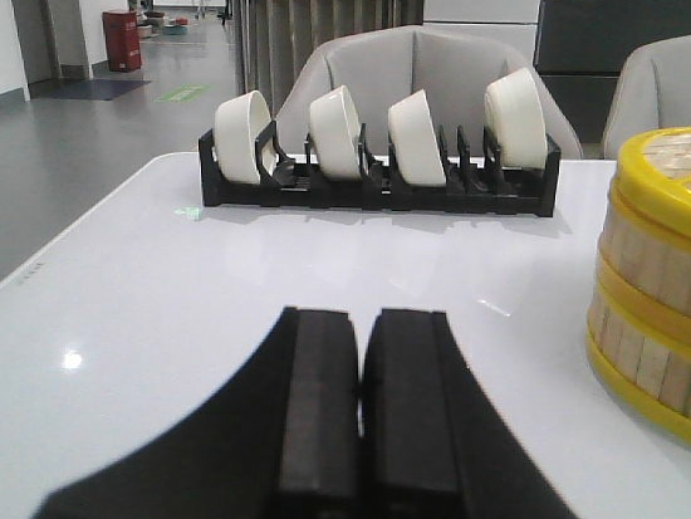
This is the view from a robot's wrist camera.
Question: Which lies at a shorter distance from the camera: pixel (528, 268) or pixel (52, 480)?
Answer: pixel (52, 480)

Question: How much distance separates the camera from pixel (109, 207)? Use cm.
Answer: about 70.9 cm

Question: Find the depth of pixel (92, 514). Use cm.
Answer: about 6.4 cm

